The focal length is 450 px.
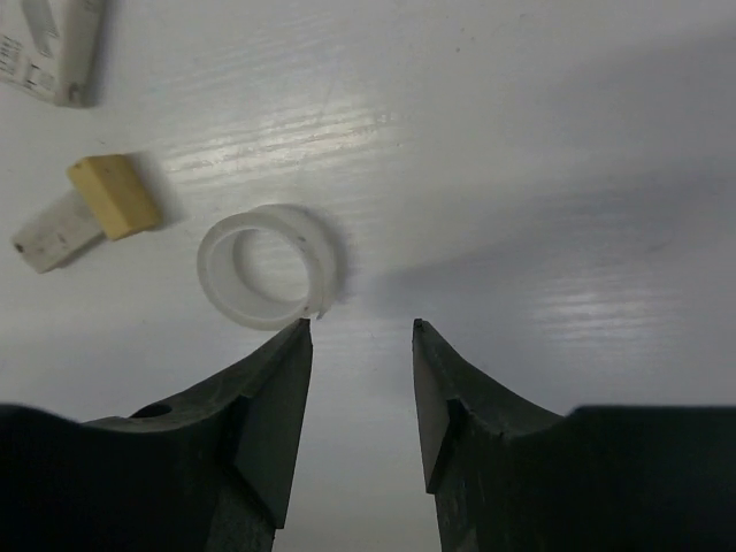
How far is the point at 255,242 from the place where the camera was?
0.19 metres

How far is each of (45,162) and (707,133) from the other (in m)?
0.26

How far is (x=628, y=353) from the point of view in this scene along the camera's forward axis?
17.8 centimetres

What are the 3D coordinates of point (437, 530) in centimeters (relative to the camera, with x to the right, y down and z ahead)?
(1.2, 5.1, 8.8)

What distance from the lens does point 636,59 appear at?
0.486 ft

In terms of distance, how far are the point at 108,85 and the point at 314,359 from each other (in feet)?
0.47

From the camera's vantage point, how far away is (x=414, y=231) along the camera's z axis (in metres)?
0.18

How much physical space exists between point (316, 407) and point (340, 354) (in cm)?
3.1

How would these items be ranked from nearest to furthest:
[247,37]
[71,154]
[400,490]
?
[247,37] → [71,154] → [400,490]

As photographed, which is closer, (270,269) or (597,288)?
(597,288)

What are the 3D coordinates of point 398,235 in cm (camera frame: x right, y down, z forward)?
(0.8, -1.5, 18.0)

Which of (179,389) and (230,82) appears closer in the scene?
(230,82)

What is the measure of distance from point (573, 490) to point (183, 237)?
19.3 centimetres

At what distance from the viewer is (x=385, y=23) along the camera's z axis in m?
0.16

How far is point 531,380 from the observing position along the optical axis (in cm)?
18.9

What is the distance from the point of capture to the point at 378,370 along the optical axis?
0.20m

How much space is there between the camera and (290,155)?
178 millimetres
